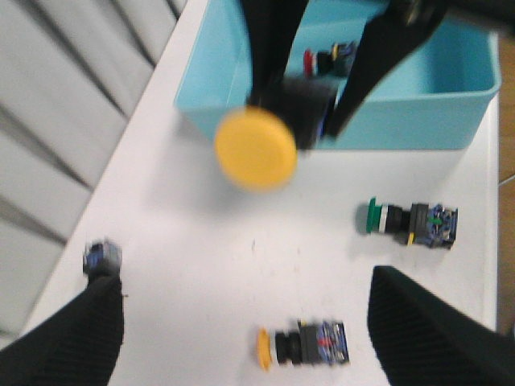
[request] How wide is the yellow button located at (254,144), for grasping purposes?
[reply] approximately 1.6 in
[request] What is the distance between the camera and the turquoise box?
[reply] approximately 13.6 in
